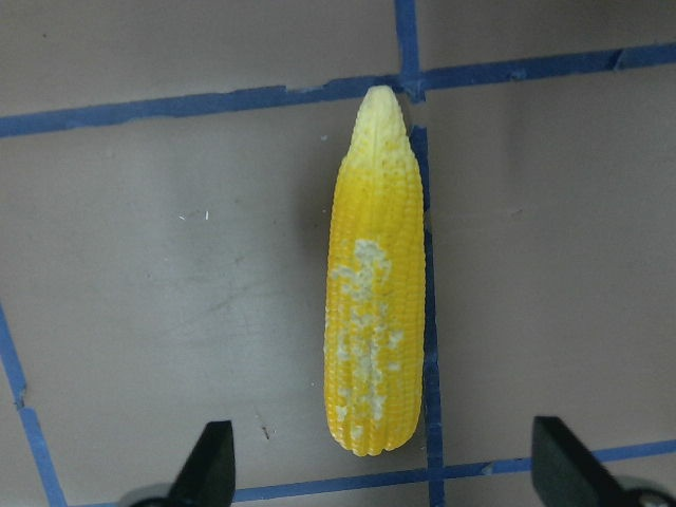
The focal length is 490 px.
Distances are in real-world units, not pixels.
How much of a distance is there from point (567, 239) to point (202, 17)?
0.223 meters

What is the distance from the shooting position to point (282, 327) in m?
0.291

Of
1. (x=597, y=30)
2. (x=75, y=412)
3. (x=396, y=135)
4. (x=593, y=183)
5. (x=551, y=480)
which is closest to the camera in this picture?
(x=551, y=480)

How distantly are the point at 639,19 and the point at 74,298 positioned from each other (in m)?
0.332

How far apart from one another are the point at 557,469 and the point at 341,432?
145mm

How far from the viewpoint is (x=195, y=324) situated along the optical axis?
0.948 ft

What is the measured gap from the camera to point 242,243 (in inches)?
10.77

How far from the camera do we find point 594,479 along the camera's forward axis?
11.2 centimetres

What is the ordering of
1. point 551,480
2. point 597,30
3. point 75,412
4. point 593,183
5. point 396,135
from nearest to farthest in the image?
1. point 551,480
2. point 396,135
3. point 597,30
4. point 593,183
5. point 75,412

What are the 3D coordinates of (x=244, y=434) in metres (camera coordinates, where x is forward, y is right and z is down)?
(0.314, -0.065, 0.116)

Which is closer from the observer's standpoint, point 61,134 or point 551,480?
point 551,480

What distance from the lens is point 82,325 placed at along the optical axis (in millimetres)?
287

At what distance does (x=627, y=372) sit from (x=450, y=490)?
138mm

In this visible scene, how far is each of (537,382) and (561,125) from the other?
0.512ft

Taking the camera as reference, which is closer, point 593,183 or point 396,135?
point 396,135

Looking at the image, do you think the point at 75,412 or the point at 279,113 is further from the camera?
the point at 75,412

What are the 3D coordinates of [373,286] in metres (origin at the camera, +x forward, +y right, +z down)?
(0.225, 0.012, 0.016)

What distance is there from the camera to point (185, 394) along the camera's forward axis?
304 millimetres

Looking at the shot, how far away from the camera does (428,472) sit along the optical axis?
327 millimetres

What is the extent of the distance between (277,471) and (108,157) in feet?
0.719

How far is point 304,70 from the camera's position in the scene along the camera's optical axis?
9.67 inches

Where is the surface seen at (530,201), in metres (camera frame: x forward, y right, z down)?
(0.269, 0.100, -0.028)

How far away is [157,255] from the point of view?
274 millimetres
